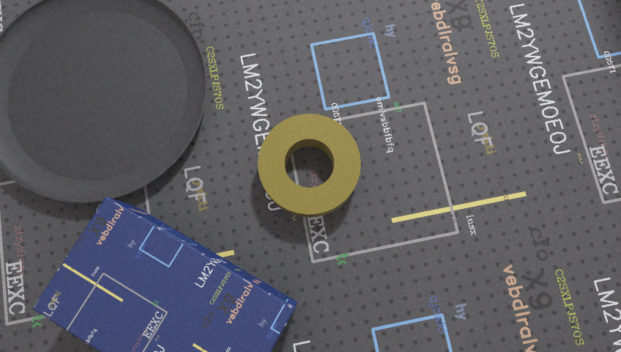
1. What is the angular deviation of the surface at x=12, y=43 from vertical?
67°
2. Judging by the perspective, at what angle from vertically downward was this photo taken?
11°
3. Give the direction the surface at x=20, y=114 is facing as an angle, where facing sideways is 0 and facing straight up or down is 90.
90°
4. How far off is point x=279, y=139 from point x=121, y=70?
0.13m
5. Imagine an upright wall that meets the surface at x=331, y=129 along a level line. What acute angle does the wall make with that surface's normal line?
0°
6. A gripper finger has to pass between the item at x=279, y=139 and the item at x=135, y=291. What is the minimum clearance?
0.05m
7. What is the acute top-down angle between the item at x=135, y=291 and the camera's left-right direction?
30°
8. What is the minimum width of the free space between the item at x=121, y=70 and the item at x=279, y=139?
0.05m
